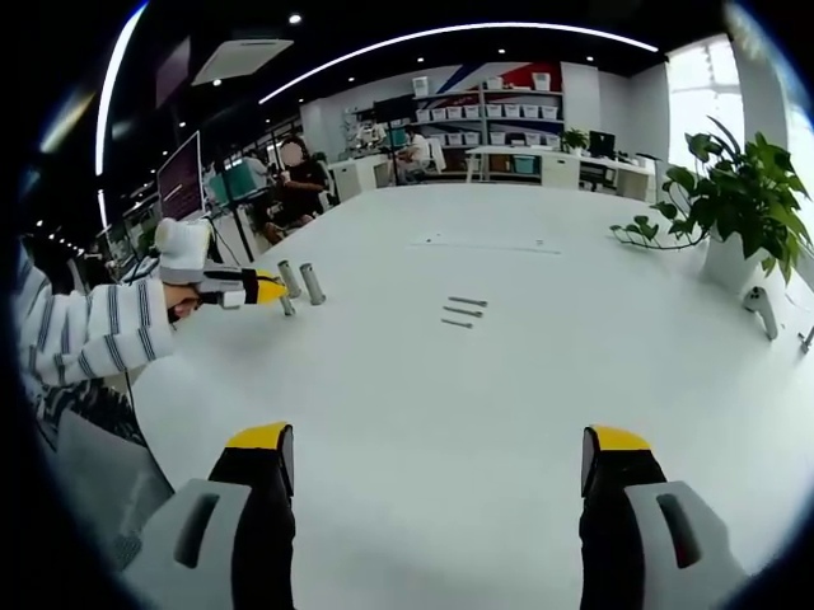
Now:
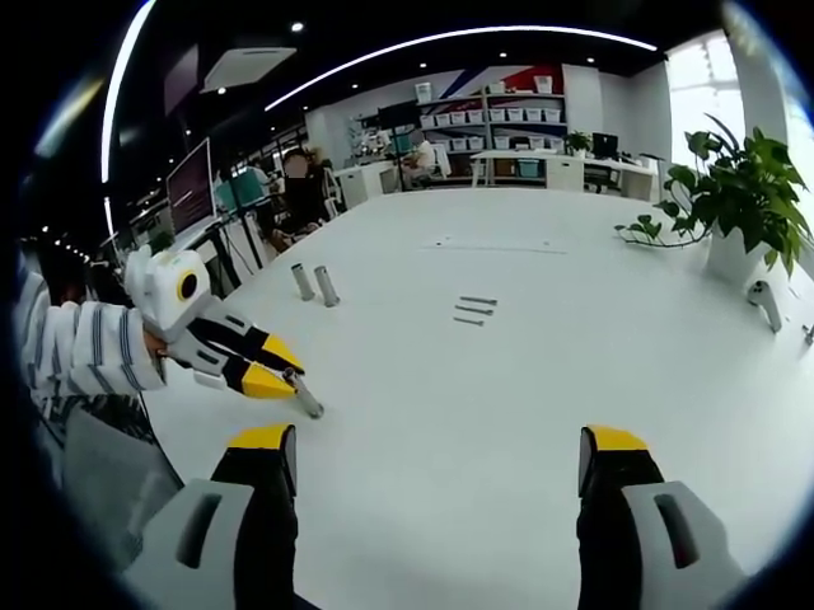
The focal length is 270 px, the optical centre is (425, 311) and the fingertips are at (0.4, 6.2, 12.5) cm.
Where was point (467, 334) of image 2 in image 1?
[457, 336]
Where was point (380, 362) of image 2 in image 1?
[367, 364]
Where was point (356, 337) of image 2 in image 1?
[342, 337]
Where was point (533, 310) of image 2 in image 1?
[525, 312]
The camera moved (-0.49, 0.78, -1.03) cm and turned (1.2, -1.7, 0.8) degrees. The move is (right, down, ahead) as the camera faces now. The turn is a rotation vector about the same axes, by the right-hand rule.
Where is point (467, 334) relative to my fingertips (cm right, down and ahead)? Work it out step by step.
Match in image 1: (457, 336)
Lens distortion: small
Corrected for the turn = (457, 336) rotated by (-1.2, 1.7, -0.8) degrees = (466, 341)
Parallax in y = 341 - 334 = 7 px, too small to triangulate
Estimated depth: about 31.6 cm
Right of the camera = (x - centre x) * depth / focal length = (467 - 425) * 31.6 / 270 = 4.9 cm
Down from the camera = (y - centre y) * depth / focal length = (334 - 311) * 31.6 / 270 = 2.7 cm
From the fingertips = (right, down, depth) - fingertips = (4.9, 2.7, 31.6) - (0.4, 6.2, 12.5) = (4.5, -3.5, 19.1) cm
If I closed now, would that point be between the fingertips? no
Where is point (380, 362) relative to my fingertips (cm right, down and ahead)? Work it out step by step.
Match in image 1: (367, 364)
Lens distortion: small
Corrected for the turn = (367, 364) rotated by (-1.2, 1.7, -0.8) degrees = (376, 370)
Parallax in y = 370 - 362 = 8 px, too small to triangulate
Estimated depth: about 29.9 cm
Right of the camera: about -5.0 cm
Down from the camera: about 5.9 cm
From the fingertips = (right, down, depth) - fingertips = (-5.0, 5.9, 29.9) - (0.4, 6.2, 12.5) = (-5.4, -0.3, 17.4) cm
If I closed now, would that point be between the fingertips? no
